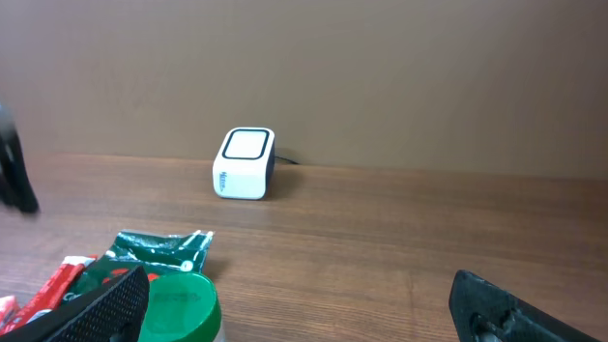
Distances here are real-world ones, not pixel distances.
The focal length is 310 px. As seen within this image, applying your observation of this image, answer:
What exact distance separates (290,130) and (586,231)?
489mm

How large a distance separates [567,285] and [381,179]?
11.99 inches

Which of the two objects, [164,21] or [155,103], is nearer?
[164,21]

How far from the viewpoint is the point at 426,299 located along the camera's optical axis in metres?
0.330

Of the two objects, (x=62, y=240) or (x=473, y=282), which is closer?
(x=473, y=282)

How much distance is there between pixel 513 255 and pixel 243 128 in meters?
0.460

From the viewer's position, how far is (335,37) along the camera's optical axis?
541 mm

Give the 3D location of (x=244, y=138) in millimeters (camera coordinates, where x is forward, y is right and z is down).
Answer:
(558, -107, -58)

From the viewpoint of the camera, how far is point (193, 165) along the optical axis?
0.655 m

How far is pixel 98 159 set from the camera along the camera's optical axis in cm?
69.0

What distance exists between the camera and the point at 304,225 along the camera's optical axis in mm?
457

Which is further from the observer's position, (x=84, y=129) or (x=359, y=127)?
(x=84, y=129)

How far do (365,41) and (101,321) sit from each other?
55.2cm

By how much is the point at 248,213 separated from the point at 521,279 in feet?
1.181

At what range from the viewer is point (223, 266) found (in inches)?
14.85

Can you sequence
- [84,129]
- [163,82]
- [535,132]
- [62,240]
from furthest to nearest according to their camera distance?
[84,129], [163,82], [535,132], [62,240]

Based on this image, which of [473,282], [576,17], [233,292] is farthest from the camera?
[576,17]

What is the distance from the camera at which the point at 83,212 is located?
1.616 feet

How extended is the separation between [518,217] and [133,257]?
20.94 inches

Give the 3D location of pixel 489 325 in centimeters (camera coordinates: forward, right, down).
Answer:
(7.7, 4.6, 3.8)

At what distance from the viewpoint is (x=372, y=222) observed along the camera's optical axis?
0.461 meters

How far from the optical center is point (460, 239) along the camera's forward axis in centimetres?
42.3

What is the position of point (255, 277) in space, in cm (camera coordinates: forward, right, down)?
(36.0, -5.6, 12.3)
